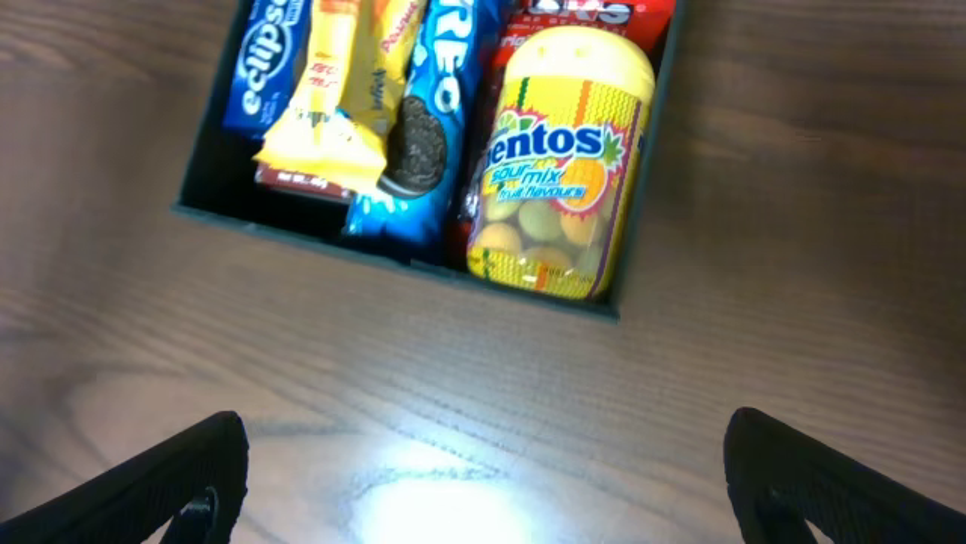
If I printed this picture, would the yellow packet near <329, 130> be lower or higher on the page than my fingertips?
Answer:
Higher
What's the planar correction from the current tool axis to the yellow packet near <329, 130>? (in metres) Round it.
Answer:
Left: 0.06 m; up: 0.04 m
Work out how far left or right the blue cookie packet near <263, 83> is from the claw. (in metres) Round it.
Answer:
Left: 0.10 m
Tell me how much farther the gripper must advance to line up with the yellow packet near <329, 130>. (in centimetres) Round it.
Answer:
About 12 cm
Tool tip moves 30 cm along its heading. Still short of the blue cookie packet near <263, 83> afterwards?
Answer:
No
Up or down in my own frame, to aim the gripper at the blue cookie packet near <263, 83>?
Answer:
Up
